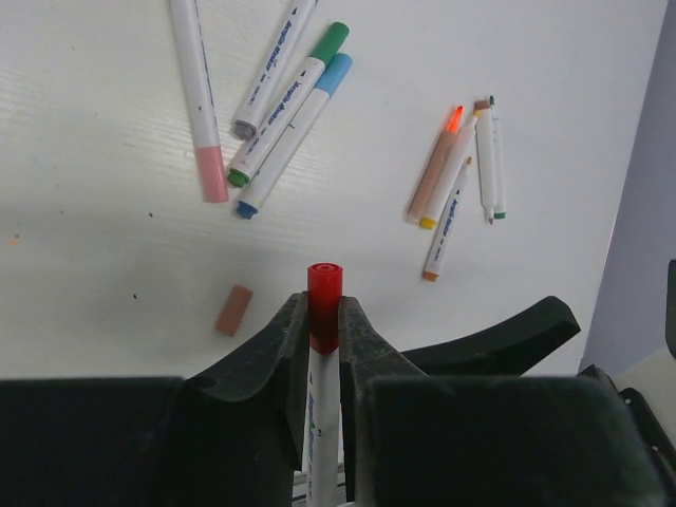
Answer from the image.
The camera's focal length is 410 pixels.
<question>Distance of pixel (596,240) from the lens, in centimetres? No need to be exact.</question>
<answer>55 cm</answer>
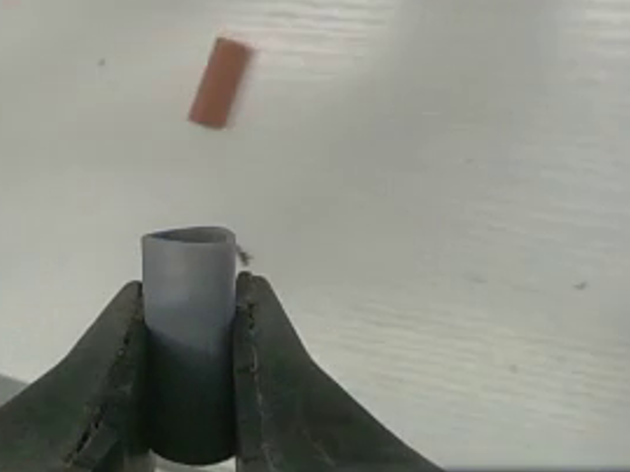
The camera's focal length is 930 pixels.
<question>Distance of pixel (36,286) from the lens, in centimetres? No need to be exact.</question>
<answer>37 cm</answer>
